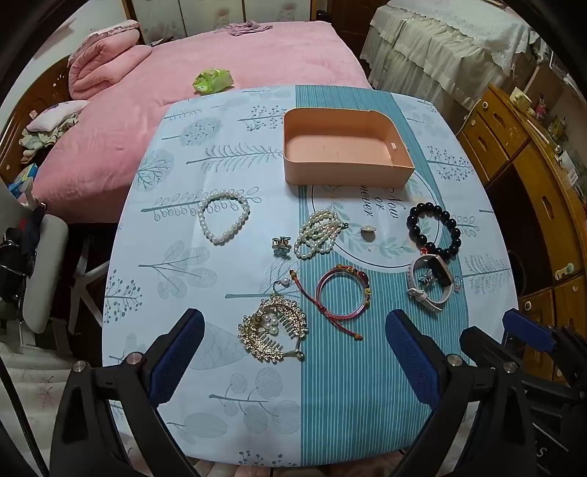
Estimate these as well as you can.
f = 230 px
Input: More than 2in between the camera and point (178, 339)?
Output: yes
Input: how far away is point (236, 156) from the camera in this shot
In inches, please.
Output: 12.8in
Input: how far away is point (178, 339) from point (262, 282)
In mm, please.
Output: 170mm
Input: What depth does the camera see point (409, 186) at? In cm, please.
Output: 30.4cm
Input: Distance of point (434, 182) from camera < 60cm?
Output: yes
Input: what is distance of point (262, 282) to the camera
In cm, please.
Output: 25.2cm
